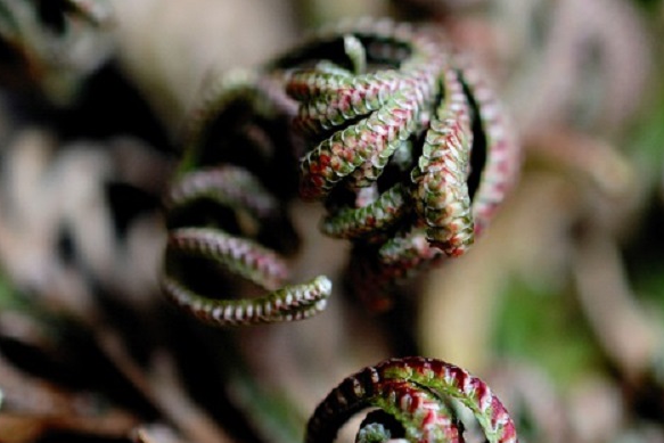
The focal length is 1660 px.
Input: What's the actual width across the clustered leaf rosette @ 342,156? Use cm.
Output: 2.1 centimeters
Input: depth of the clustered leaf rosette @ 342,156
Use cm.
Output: 9.0 centimeters
